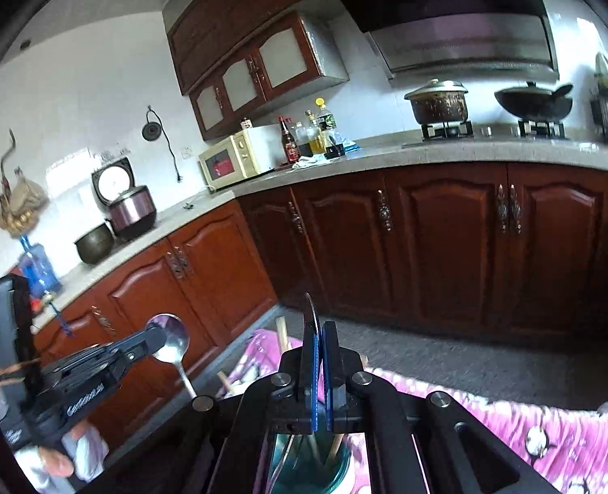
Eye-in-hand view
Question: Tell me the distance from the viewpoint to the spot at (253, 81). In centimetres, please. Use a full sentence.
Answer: Relative to the camera, the spot at (253, 81) sits at a depth of 116.2 centimetres.

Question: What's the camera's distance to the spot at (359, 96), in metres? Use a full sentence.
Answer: The distance between the lens and the spot at (359, 96) is 1.165 metres.

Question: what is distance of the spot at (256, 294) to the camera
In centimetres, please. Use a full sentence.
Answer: The spot at (256, 294) is at a depth of 139.7 centimetres.

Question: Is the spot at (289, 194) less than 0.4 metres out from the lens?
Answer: no

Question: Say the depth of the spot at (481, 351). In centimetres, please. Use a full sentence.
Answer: Relative to the camera, the spot at (481, 351) sits at a depth of 78.4 centimetres.

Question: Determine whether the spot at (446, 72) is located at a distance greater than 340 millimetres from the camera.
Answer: yes

